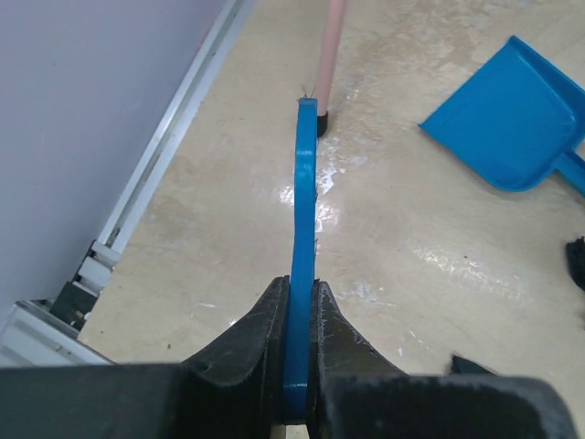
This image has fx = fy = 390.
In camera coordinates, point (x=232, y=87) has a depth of 40.8 cm.
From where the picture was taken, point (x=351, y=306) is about 36.2 cm away.
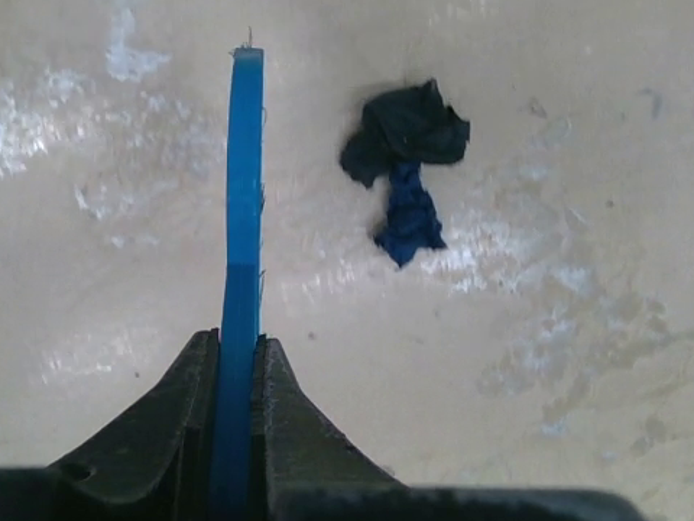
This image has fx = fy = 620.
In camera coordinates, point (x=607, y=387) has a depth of 42.4 cm.
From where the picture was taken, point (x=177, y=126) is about 31.9 cm away.
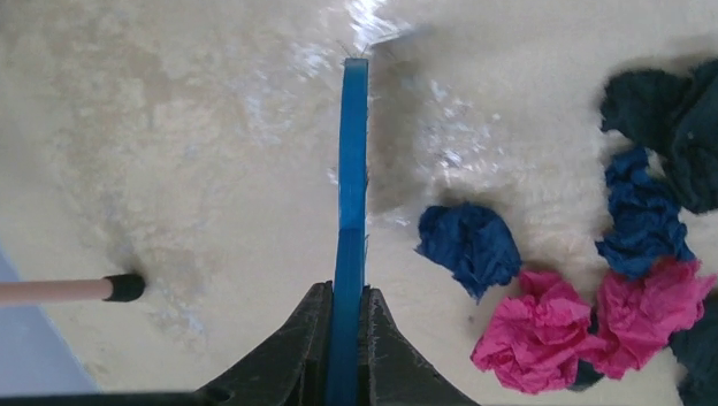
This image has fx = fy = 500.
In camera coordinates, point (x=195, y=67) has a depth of 25.8 cm.
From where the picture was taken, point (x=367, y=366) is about 8.5 cm away.
